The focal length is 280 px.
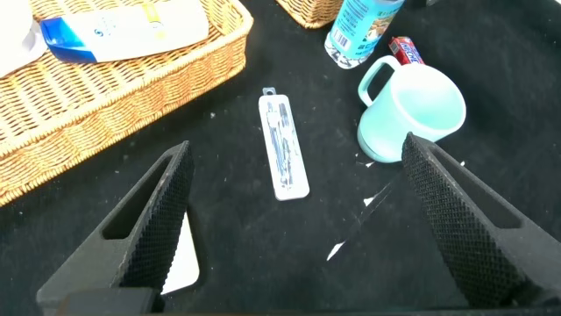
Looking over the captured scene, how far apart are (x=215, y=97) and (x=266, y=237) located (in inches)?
6.75

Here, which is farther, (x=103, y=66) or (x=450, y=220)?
(x=103, y=66)

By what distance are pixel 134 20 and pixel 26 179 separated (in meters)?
0.190

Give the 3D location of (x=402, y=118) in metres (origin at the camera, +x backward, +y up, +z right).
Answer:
(-0.265, 0.036, 0.120)

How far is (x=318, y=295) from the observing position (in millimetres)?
270

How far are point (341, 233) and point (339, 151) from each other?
9.6 centimetres

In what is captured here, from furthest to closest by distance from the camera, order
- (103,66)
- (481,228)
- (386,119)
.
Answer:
(103,66)
(386,119)
(481,228)

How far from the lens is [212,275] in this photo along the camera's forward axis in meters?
0.261

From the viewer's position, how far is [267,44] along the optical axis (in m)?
0.384

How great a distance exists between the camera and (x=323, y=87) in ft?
1.225

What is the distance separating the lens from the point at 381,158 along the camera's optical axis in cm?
33.1

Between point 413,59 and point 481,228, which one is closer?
point 481,228

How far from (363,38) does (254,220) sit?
257 mm

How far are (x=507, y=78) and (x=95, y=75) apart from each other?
1.915 feet

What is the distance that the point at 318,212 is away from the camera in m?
0.304

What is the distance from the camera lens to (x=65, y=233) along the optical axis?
252mm

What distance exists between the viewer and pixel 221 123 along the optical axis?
32.5cm

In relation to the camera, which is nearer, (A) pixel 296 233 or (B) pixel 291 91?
(A) pixel 296 233

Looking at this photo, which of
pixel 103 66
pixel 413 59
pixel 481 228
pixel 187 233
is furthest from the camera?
pixel 413 59

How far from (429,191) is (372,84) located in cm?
32.1

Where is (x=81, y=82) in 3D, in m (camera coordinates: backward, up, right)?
(-0.304, 0.081, -0.210)

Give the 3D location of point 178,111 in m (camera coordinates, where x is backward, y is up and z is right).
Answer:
(-0.321, 0.051, -0.110)

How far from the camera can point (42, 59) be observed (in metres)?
0.307
